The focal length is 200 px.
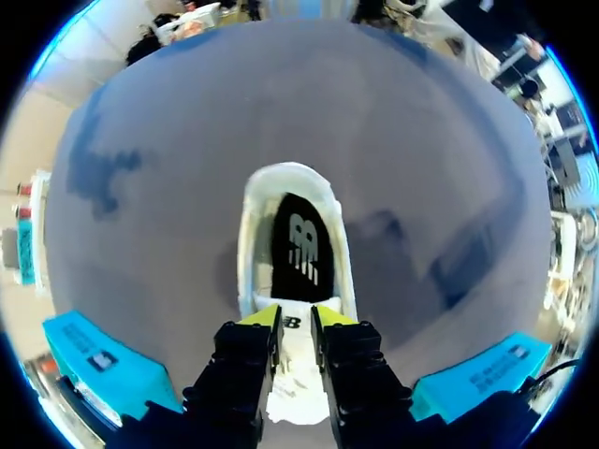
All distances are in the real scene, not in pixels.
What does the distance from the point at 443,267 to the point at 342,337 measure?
0.216 m

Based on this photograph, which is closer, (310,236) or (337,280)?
(337,280)

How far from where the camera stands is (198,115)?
216 mm

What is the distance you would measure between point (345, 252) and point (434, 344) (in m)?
0.248

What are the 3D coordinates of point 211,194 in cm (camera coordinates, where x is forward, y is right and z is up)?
(21.3, -10.2, 4.1)

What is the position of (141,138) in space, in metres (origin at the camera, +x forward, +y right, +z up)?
(0.217, -0.249, 0.144)

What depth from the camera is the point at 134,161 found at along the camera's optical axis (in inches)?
8.51

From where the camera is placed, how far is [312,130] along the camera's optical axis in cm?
21.3

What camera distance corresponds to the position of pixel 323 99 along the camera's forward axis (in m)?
0.213

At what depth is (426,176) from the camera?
0.210m

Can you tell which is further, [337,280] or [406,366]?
[406,366]

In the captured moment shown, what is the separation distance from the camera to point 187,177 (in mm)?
214

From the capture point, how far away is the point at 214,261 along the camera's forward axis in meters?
0.211

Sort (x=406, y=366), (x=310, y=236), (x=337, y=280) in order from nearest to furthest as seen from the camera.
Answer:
(x=337, y=280), (x=310, y=236), (x=406, y=366)

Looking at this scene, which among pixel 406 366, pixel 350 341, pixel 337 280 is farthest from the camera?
pixel 406 366

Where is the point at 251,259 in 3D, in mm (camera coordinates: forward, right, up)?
(131, -32, -21)

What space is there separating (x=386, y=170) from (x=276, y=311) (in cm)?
19.5

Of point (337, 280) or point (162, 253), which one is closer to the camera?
point (337, 280)

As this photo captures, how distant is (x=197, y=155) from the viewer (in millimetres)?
214

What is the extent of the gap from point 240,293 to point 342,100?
0.811ft

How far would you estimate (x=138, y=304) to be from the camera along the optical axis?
0.212 metres

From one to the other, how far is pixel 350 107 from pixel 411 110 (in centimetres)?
9.6

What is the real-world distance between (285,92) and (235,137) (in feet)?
0.300
